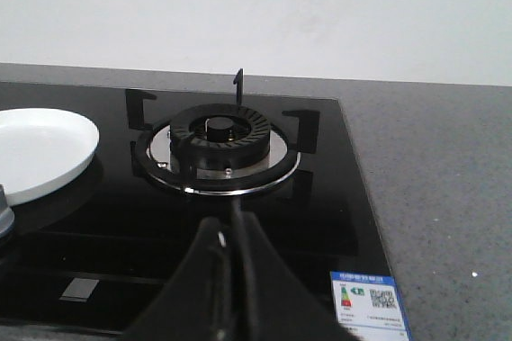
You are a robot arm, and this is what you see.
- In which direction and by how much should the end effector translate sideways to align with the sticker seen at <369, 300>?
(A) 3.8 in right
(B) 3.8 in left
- (A) 3.8 in right
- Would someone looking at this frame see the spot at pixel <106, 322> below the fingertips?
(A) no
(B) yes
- (B) yes
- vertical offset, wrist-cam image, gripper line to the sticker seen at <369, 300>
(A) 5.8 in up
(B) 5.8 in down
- (B) 5.8 in down
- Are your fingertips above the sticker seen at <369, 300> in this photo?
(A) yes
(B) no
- (A) yes
